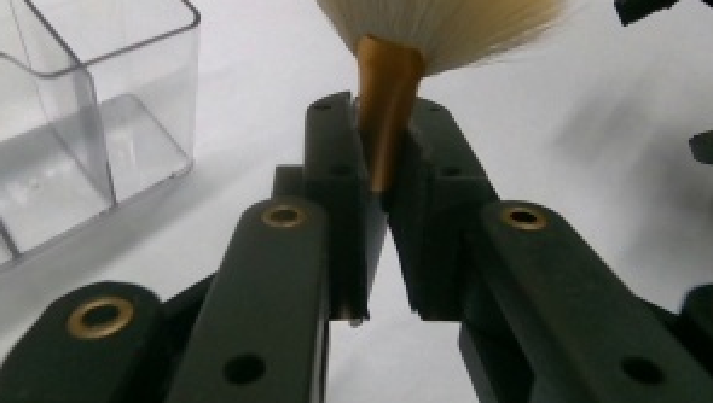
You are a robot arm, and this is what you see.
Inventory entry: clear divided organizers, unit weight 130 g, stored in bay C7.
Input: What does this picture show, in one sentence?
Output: It shows a robot gripper grasping a soft-bristled brush above a white surface, next to a transparent compartmented container.
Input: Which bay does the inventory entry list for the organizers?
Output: Bay C7
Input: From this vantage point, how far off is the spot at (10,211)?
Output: 182 millimetres.
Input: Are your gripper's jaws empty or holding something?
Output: Holding something
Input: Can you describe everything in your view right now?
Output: My dark gripper jaws are holding a brush with pale, fanned-out bristles and an orange-brown neck. To the left is a clear plastic container with dividers, standing on a white surface. Parts of some black objects show at the right edge.
